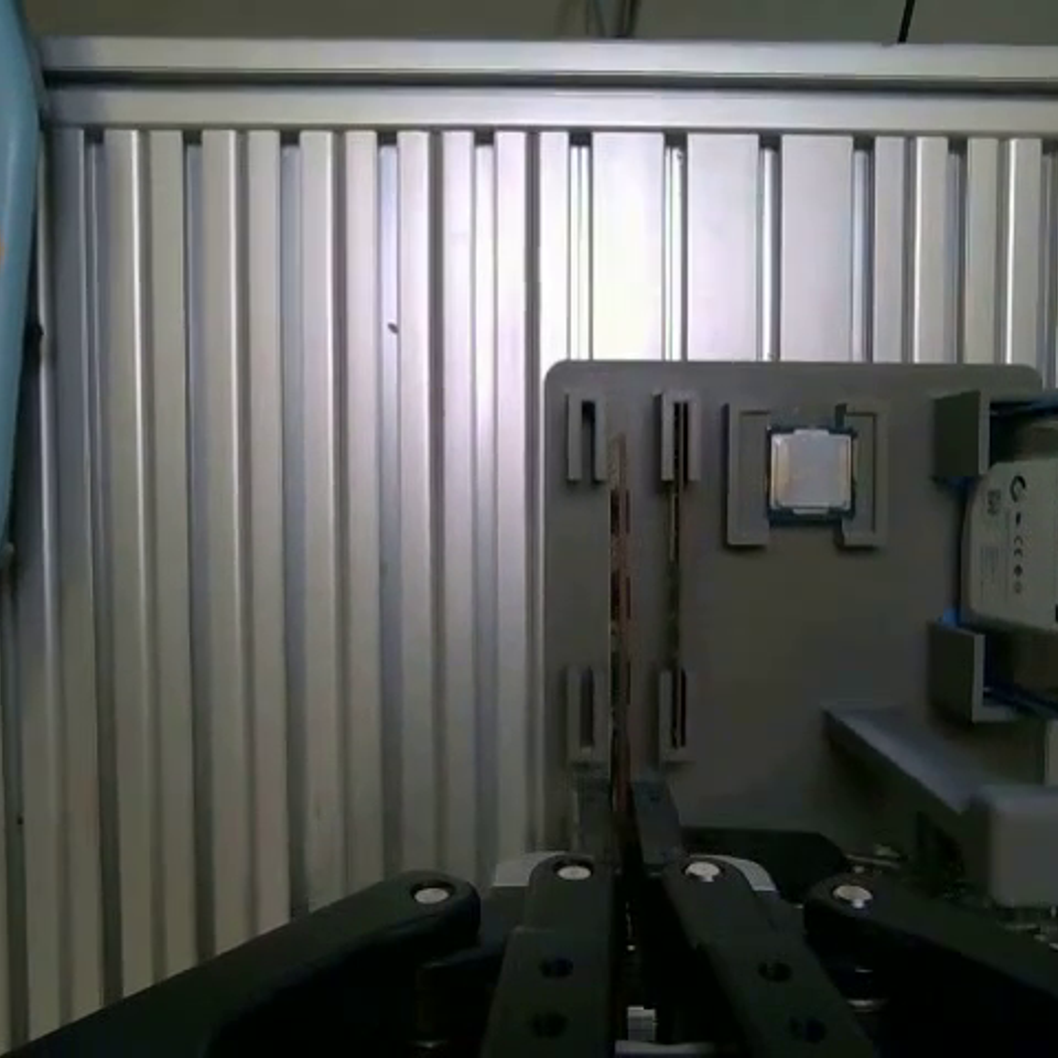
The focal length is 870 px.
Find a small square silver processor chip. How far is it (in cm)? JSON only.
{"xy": [812, 461], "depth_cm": 34.4}
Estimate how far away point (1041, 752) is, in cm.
36.7
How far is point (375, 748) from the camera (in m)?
0.363
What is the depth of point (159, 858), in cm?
36.6
